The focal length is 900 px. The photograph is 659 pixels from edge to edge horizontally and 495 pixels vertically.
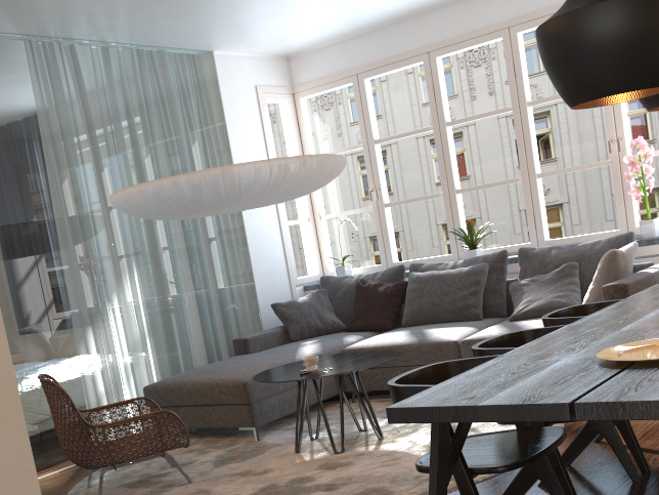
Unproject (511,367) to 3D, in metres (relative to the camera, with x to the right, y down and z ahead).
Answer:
(0.57, 0.38, 2.83)

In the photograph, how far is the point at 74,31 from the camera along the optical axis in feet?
20.3

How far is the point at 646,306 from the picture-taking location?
373cm

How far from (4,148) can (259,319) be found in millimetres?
2536

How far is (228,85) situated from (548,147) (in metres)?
57.6

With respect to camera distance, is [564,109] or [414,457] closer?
[414,457]

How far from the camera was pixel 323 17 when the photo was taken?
7054mm

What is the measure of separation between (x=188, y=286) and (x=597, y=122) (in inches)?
2262

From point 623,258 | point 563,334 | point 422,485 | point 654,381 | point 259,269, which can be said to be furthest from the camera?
point 259,269

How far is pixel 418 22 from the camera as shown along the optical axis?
7446mm

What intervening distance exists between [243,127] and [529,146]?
2.32m

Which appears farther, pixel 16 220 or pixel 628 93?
pixel 16 220

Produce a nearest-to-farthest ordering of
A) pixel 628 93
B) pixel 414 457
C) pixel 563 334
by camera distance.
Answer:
pixel 628 93
pixel 563 334
pixel 414 457

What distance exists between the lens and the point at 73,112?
20.5ft

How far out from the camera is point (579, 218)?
6162cm

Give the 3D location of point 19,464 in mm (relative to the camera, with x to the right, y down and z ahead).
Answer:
(-329, 229, 935)

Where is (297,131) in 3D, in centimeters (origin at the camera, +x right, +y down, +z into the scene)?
(-29, -101, 820)

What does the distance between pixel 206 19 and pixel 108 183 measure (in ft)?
4.30

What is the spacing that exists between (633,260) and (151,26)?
11.6 ft

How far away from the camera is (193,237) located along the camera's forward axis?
699 centimetres

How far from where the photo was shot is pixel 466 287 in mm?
6487

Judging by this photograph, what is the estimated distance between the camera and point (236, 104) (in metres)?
7.61

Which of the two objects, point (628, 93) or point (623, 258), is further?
point (623, 258)
